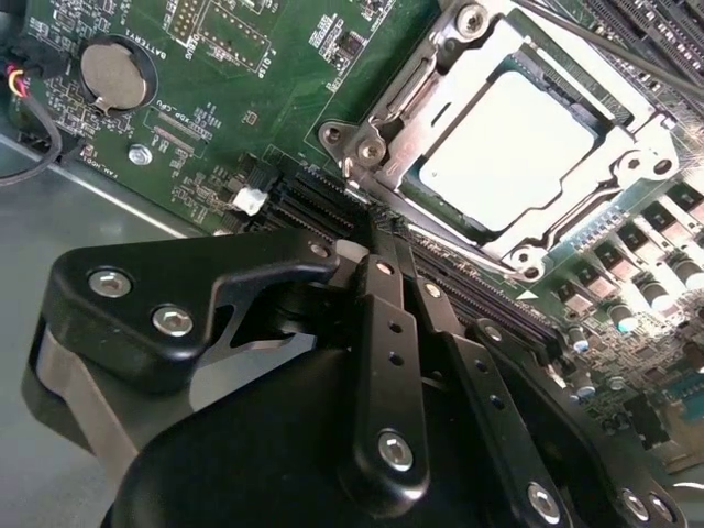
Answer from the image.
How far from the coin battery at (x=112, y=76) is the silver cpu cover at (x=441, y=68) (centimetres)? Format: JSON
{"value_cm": 10.0}

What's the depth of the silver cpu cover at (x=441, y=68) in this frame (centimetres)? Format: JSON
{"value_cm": 12.6}

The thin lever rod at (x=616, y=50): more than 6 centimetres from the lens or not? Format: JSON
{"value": true}

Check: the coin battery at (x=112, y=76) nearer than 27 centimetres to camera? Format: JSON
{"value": true}

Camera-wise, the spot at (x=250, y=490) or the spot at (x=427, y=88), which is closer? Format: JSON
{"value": "spot at (x=250, y=490)"}

